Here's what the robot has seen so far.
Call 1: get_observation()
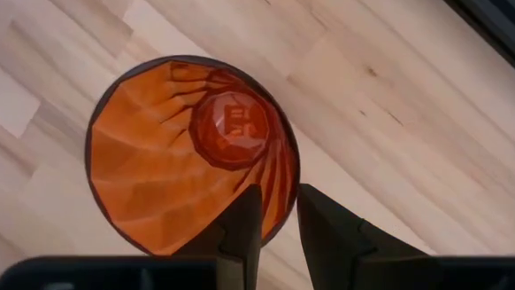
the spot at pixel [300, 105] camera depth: 22.2 centimetres
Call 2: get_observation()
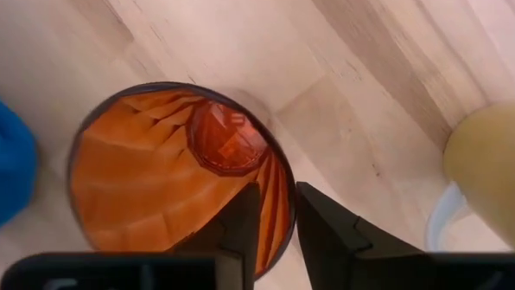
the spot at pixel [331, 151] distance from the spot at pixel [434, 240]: 11.4 centimetres
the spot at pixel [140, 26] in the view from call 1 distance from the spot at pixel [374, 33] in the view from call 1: 17.6 centimetres
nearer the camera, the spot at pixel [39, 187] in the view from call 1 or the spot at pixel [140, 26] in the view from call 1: the spot at pixel [140, 26] in the view from call 1
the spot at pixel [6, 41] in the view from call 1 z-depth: 23.2 centimetres
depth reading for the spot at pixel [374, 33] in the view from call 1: 20.7 centimetres
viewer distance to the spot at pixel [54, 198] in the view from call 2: 24.7 centimetres
